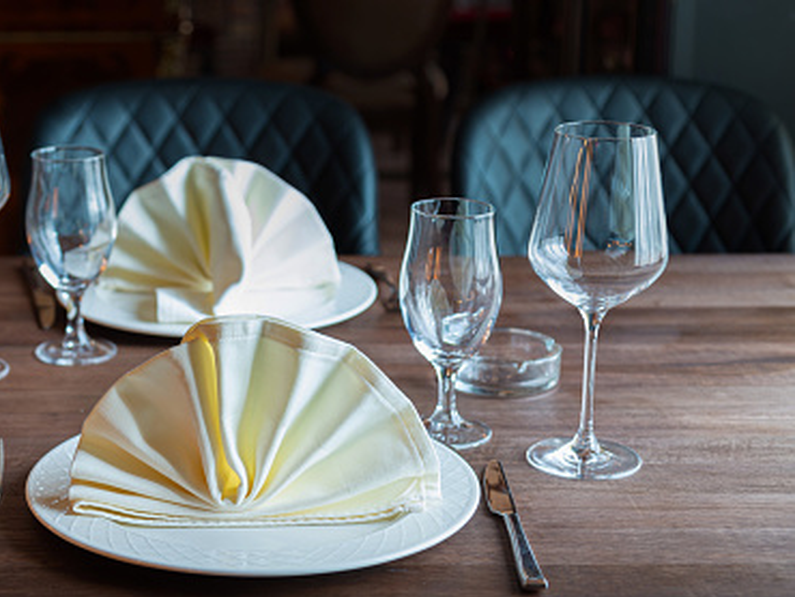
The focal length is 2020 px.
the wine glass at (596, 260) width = 0.3 feet
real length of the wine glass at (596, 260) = 0.7 feet
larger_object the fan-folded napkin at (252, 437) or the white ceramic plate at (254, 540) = The white ceramic plate
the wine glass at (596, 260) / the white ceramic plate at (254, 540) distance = 0.9 feet
